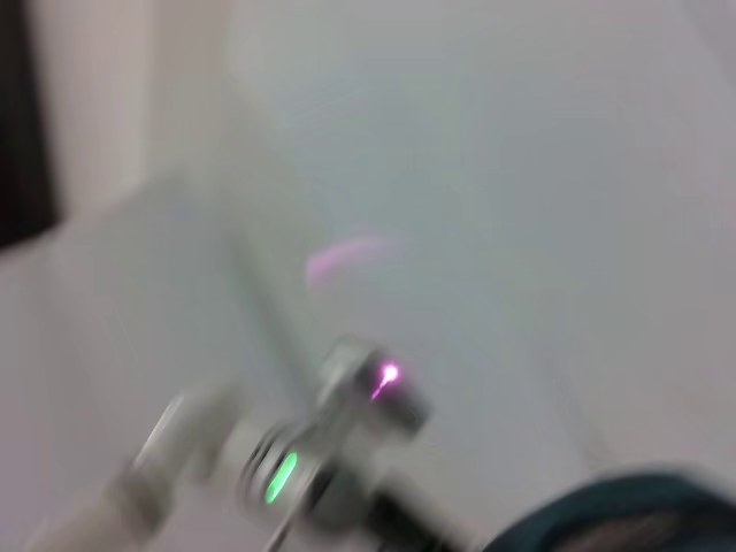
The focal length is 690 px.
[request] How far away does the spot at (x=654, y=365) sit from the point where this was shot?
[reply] 716 millimeters.
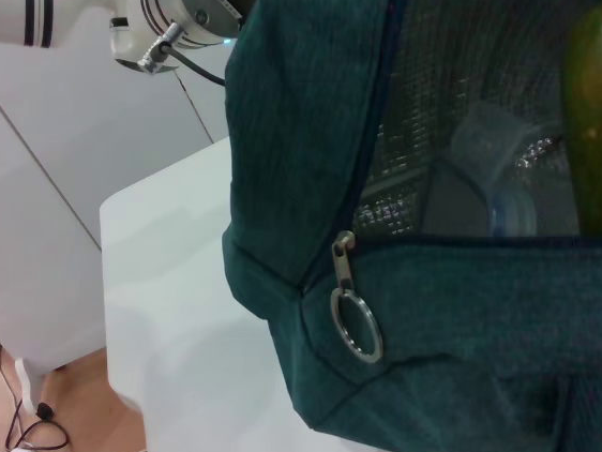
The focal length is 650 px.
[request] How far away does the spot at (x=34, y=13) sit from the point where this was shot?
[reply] 433 millimeters.
